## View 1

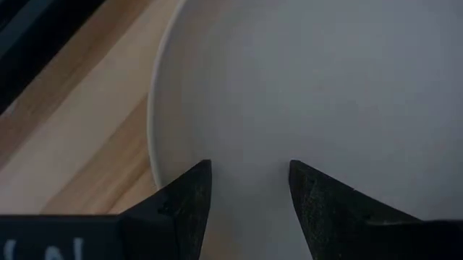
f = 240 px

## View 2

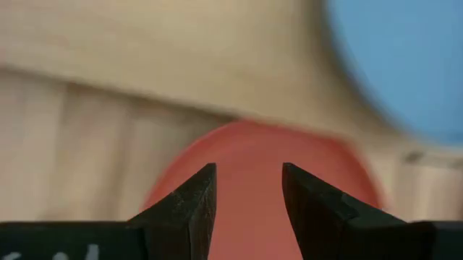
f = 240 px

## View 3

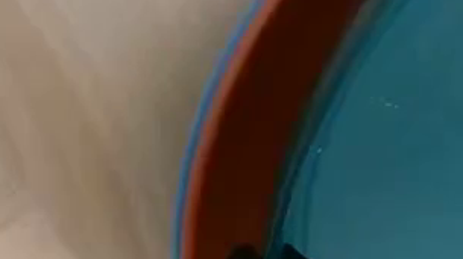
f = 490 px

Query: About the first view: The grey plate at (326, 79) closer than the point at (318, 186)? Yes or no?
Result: no
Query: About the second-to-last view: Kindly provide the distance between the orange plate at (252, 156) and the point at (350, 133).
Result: My estimate is 0.091 m.
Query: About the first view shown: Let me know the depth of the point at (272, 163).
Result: Depth: 0.108 m.
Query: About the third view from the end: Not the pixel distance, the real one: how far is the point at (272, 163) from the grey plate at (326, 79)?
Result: roughly 0.045 m
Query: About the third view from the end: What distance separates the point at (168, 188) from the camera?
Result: 0.076 m from the camera.
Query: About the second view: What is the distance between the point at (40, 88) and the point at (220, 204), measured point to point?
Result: Looks like 0.152 m.
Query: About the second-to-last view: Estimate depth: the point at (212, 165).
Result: About 0.102 m.
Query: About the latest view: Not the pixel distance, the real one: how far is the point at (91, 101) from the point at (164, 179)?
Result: The distance is about 0.030 m.
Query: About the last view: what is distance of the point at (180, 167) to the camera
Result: Somewhere near 0.143 m.
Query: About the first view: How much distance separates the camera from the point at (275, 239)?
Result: Roughly 0.108 m from the viewpoint.
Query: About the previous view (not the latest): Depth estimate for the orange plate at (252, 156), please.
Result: It's 0.190 m away.
